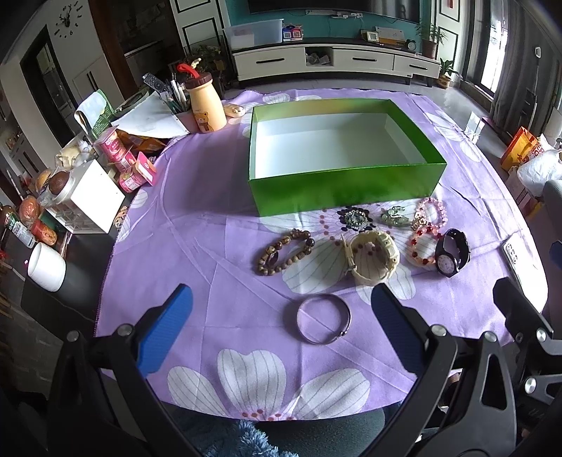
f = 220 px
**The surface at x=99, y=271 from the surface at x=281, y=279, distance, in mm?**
334

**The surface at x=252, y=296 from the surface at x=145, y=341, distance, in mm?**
187

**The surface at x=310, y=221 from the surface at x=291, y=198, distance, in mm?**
43

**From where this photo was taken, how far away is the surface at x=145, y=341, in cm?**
6.1

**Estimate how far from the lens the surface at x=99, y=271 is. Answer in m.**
0.282

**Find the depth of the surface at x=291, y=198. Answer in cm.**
27.5

